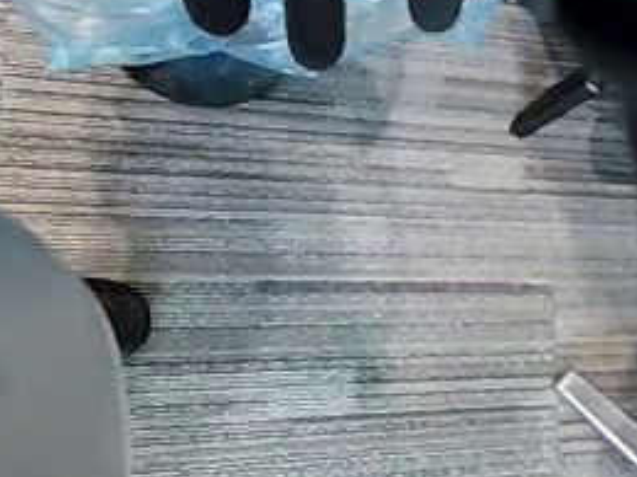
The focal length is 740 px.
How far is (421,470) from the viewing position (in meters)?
0.610

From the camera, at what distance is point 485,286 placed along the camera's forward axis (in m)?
0.638

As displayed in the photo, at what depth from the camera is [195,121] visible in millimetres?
583

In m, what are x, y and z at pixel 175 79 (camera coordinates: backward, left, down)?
(-0.546, 0.103, -0.117)

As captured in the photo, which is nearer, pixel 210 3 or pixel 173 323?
pixel 210 3

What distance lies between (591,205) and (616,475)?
0.794 feet

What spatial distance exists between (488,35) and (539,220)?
17.6 centimetres

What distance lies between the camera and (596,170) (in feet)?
2.226

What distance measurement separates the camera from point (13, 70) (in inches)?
21.74

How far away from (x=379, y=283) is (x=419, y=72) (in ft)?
0.620

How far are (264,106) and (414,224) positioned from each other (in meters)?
0.159

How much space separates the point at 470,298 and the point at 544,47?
250 millimetres

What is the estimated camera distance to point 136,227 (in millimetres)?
565

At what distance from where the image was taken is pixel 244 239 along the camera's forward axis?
586 millimetres

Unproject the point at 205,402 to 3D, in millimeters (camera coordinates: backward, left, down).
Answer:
(-569, 81, 119)

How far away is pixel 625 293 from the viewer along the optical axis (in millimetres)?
675

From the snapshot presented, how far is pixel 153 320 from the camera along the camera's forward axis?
0.563 m

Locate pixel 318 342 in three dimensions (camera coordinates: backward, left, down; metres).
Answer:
(-0.595, -0.002, 0.081)

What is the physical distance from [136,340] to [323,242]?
0.159 metres
